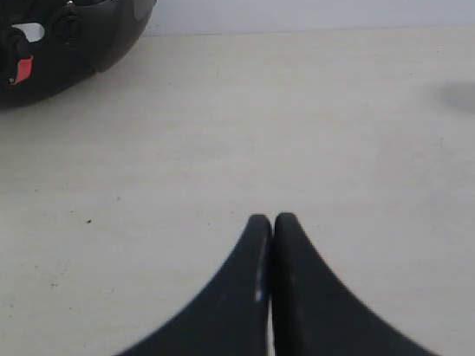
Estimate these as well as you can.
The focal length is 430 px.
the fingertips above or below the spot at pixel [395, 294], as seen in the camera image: Above.
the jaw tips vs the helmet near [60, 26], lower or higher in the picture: Lower.
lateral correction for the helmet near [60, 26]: Left.
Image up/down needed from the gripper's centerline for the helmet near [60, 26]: Up.
